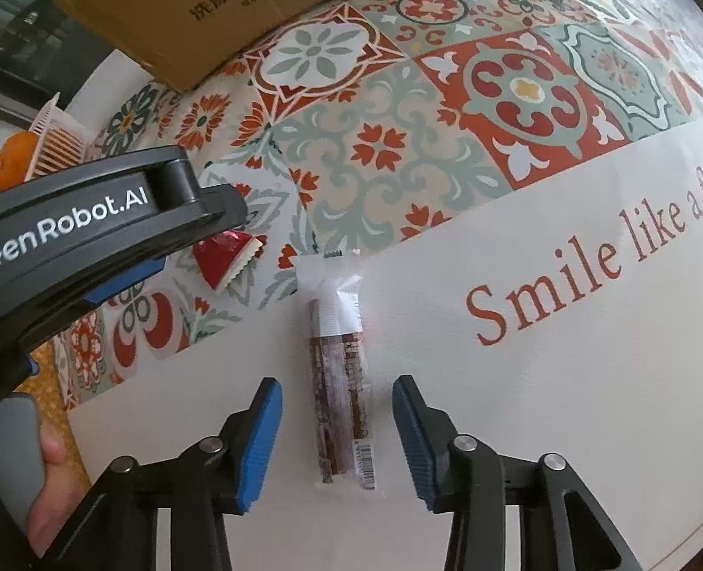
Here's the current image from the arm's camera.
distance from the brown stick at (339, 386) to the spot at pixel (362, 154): 11 centimeters
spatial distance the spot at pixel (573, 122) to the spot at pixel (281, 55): 19 centimeters
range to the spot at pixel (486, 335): 12 centimeters
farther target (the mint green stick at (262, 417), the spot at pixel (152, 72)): Mint green stick not found
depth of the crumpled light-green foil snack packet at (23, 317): No crumpled light-green foil snack packet visible
